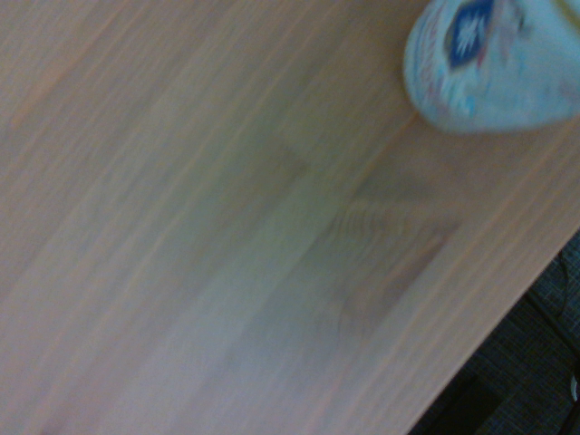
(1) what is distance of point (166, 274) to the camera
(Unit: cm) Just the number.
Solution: 29.4
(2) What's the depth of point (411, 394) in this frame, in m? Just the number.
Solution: 0.308
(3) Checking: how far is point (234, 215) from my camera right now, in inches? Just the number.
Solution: 11.5
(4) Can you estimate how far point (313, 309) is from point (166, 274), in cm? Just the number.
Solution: 8.2
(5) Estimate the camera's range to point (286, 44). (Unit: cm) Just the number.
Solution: 28.5
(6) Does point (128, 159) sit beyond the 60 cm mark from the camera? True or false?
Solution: False.
